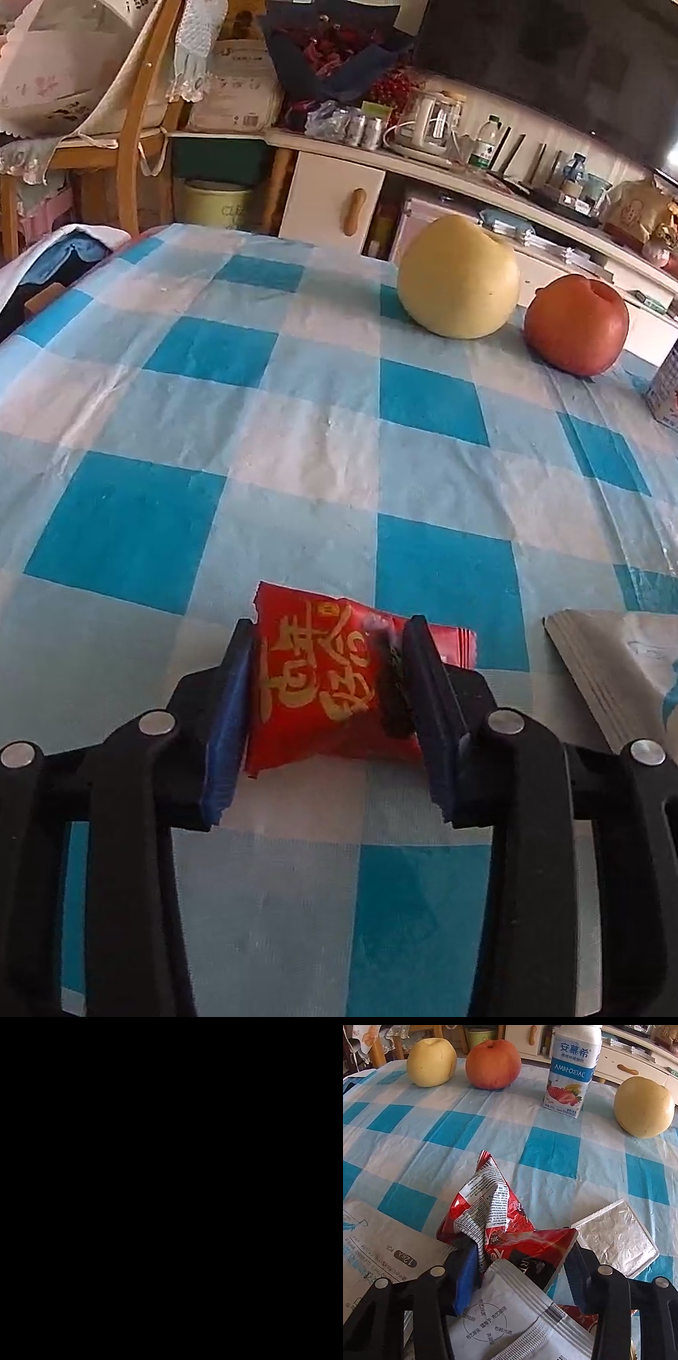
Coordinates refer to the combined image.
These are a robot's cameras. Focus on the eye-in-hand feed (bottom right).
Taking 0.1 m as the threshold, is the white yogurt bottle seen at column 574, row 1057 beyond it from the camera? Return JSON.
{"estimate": true}
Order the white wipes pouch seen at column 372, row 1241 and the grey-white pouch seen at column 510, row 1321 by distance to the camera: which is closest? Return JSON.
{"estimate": "grey-white pouch"}
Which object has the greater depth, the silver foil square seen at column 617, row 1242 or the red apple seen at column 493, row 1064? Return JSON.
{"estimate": "red apple"}
